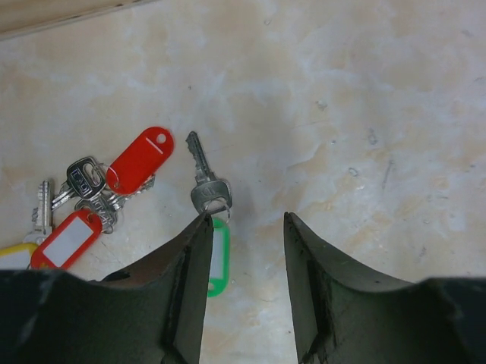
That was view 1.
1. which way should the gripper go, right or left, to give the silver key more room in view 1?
right
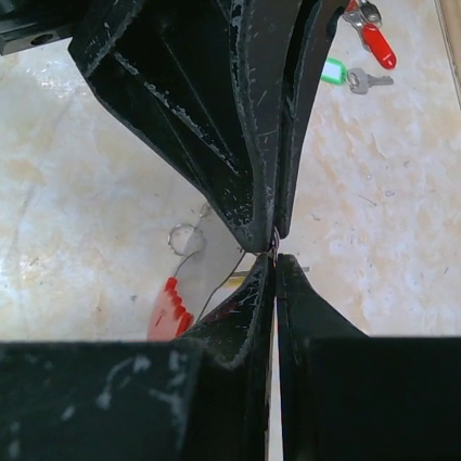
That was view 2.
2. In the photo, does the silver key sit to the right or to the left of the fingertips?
right
